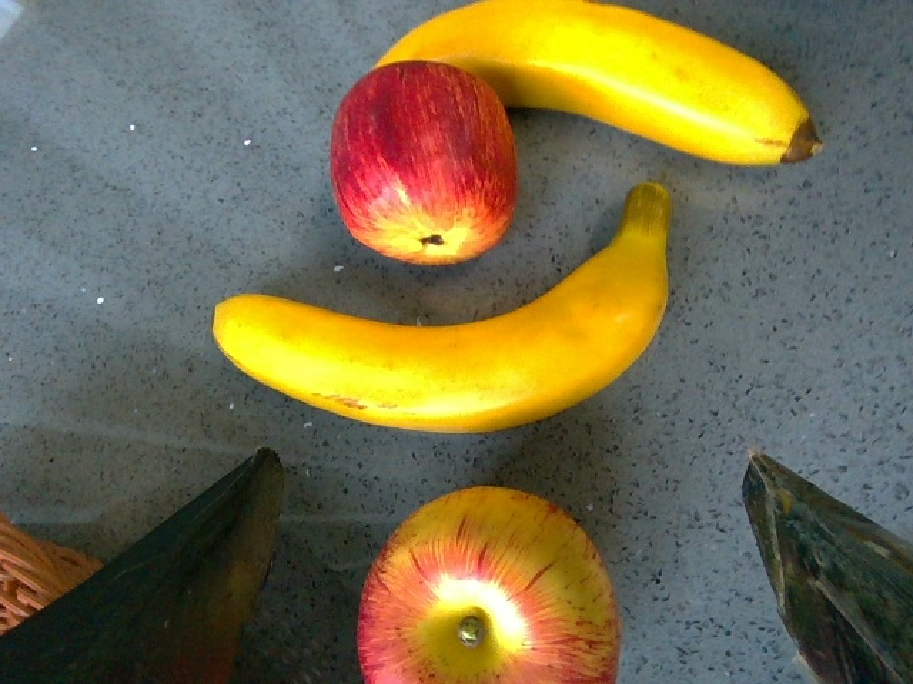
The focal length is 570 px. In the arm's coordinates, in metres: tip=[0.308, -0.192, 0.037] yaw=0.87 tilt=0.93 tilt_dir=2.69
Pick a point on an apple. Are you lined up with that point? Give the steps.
Apple: at (487, 590)
Going straight down, the gripper lands at: (552, 506)
Gap right in the picture ≈ -0.015 m
Gap up in the picture ≈ -0.022 m
Picture right, in the arm's axes = (cos(yaw), sin(yaw)) = (cos(0.87), sin(0.87)) = (0.645, 0.764)
Picture up, in the arm's axes = (-sin(yaw), cos(yaw)) = (-0.764, 0.645)
Move = gap right * picture right + gap up * picture up = -0.015 * (0.645, 0.764) + (-0.022) * (-0.764, 0.645) = (0.007, -0.026) m
Goal = tip + move = (0.308, -0.192) + (0.007, -0.026) = (0.315, -0.218) m
Distance to move = sqrt(0.007^2 + (-0.026)^2) = 0.027 m
Lined up (within 0.02 m)? 0.027 >= 0.02, so no
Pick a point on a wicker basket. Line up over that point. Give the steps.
Wicker basket: at (39, 570)
Going straight down, the gripper lands at: (552, 506)
Gap right in the picture ≈ -0.154 m
Gap up in the picture ≈ -0.020 m
Picture right, in the arm's axes = (cos(yaw), sin(yaw)) = (cos(0.87), sin(0.87)) = (0.645, 0.764)
Picture up, in the arm's axes = (-sin(yaw), cos(yaw)) = (-0.764, 0.645)
Move = gap right * picture right + gap up * picture up = -0.154 * (0.645, 0.764) + (-0.020) * (-0.764, 0.645) = (-0.084, -0.131) m
Goal = tip + move = (0.308, -0.192) + (-0.084, -0.131) = (0.224, -0.323) m
Distance to move = sqrt((-0.084)^2 + (-0.131)^2) = 0.156 m
Already lined up (within 0.02 m)? 0.156 >= 0.02, so no
